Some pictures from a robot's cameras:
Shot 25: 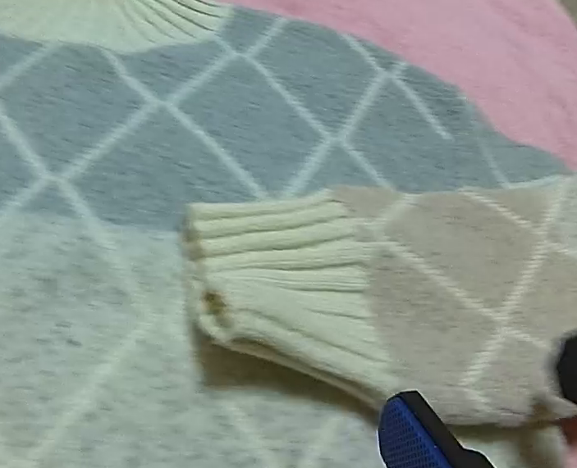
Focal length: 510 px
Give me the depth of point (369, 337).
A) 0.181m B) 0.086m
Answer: A
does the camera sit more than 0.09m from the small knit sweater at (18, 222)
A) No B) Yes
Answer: B
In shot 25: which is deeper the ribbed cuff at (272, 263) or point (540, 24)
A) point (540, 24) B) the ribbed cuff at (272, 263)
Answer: A
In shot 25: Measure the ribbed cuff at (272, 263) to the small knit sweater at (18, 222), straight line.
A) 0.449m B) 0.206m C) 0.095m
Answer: C
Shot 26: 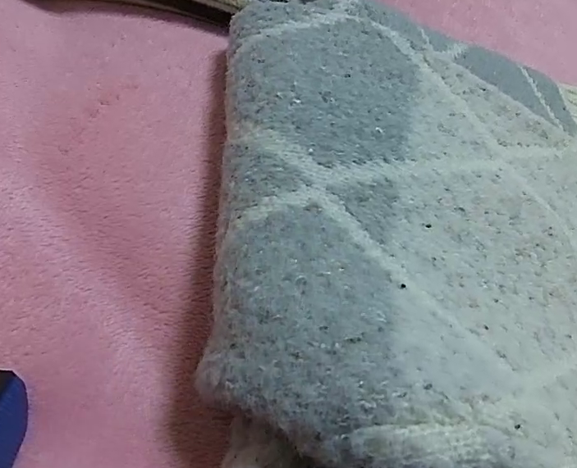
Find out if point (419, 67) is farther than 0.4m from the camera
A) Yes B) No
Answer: B
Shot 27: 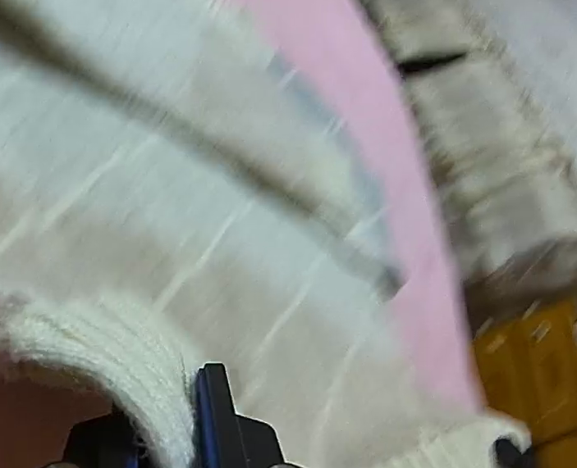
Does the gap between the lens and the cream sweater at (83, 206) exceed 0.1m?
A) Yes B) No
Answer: A
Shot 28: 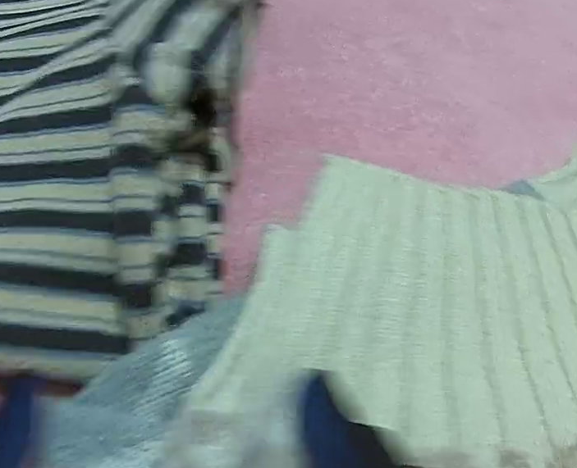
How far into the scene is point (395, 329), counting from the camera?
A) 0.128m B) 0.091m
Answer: A
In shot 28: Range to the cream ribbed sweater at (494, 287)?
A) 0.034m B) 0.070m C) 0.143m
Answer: C
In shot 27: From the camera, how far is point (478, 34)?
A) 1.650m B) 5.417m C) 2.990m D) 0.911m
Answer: A
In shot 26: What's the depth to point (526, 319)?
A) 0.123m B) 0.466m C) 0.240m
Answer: A
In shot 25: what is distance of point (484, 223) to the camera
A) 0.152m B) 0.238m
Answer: B
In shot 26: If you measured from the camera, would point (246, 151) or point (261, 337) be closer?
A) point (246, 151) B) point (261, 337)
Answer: B
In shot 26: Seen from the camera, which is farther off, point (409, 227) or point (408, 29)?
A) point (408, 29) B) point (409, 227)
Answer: A
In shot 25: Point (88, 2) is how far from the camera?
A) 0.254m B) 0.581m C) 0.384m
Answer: A
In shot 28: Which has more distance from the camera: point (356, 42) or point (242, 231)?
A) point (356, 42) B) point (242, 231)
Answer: A
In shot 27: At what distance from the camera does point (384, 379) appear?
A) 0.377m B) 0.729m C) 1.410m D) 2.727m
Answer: A
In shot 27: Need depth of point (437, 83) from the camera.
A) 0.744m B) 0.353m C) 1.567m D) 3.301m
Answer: C
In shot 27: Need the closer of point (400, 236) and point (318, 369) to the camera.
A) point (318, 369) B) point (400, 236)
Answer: A
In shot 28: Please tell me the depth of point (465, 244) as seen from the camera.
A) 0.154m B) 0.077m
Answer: A
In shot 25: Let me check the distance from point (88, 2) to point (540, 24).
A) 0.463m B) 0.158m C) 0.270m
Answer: A
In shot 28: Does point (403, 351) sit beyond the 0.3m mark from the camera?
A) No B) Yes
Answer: A
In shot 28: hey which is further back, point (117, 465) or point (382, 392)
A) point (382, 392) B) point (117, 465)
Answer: A
